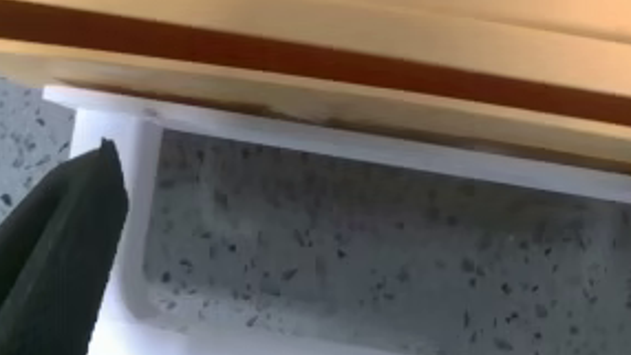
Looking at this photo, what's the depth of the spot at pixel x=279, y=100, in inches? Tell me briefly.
It's roughly 4.6 inches from the lens.
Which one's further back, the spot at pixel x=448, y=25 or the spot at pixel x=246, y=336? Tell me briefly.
The more distant is the spot at pixel x=246, y=336.
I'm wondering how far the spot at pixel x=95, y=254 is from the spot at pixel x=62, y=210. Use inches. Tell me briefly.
They're about 0.5 inches apart.
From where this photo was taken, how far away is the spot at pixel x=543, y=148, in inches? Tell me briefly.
4.8 inches from the camera.
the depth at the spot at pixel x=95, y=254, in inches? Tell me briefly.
That's 4.3 inches.
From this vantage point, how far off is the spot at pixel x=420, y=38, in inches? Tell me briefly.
The camera is 4.3 inches from the spot at pixel x=420, y=38.
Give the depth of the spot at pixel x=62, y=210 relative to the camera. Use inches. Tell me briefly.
Depth: 4.0 inches.
